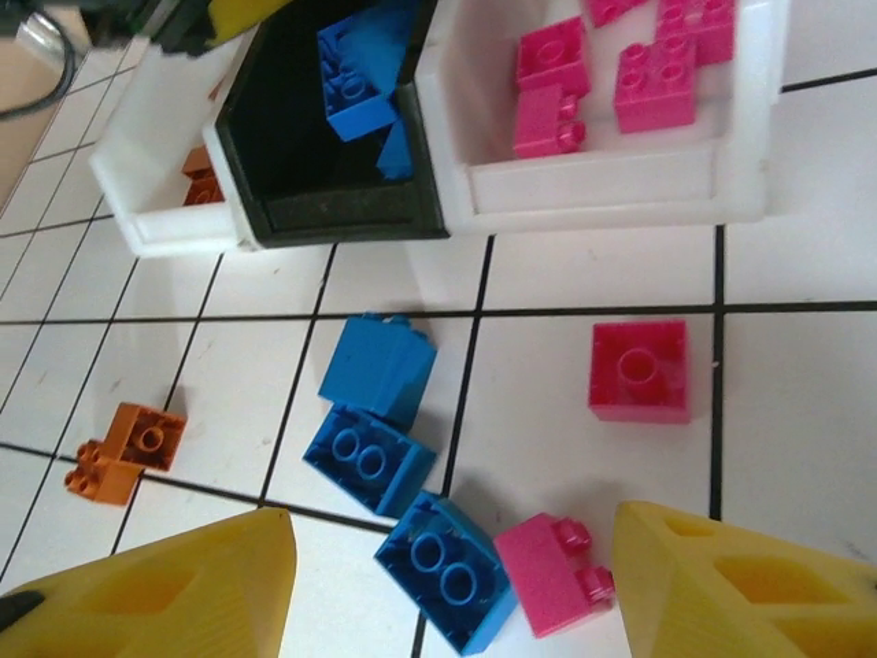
<question>In this photo, is the gripper on the left or the right side of the pink lego at (555, 573)?</question>
<answer>left</answer>
<question>Is the blue lego at (446, 568) within 200 mm of the gripper's fingertips by straight-line distance? Write 1 for yes and 0 for no.</question>
<answer>1</answer>
<question>If the gripper has to reach the pink lego at (555, 573), which way should it move vertically in the image, up or down?</question>
<answer>down</answer>
